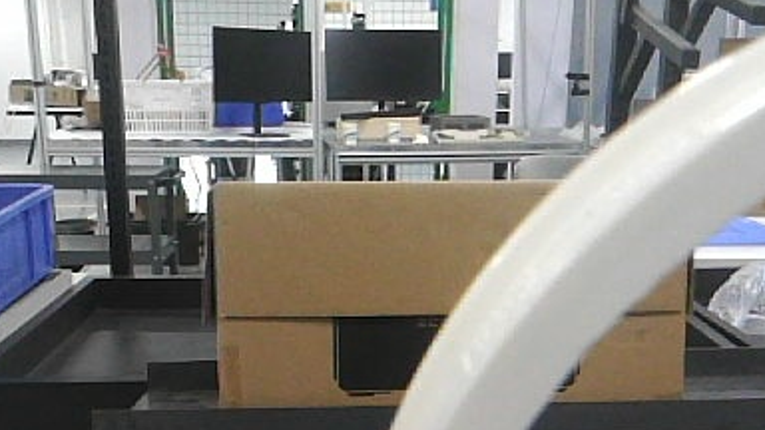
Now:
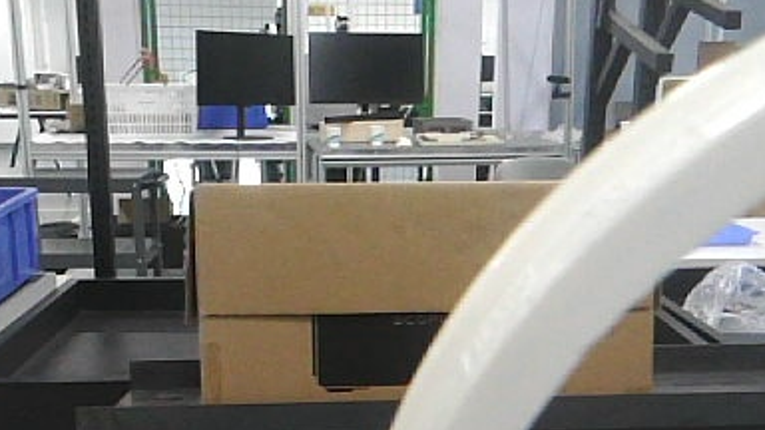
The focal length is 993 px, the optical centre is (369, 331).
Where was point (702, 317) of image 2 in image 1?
[727, 319]
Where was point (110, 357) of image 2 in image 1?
[126, 356]
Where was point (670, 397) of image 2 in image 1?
[701, 403]
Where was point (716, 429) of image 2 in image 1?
out of view
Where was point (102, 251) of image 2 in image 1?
[118, 249]
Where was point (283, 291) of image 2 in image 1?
[304, 293]
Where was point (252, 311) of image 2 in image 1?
[272, 313]
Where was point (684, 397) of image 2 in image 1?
[717, 403]
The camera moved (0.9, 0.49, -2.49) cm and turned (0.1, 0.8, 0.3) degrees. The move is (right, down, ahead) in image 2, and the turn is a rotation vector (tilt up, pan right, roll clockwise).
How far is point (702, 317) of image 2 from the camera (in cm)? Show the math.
Same point in image 1: (727, 319)
Lens distortion: small
Without the rotation = (727, 319) rotated by (-0.1, -0.8, -0.3) degrees = (711, 319)
Shift in x = 711 - 702 = 9 px, too small to triangulate
Depth by eye ≈ 144.4 cm
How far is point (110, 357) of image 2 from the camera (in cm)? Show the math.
Same point in image 1: (126, 356)
Lens distortion: small
Without the rotation = (126, 356) rotated by (-0.1, -0.8, -0.3) degrees = (111, 359)
Shift in y = 359 - 357 = 2 px, too small to triangulate
Depth by eye ≈ 150.6 cm
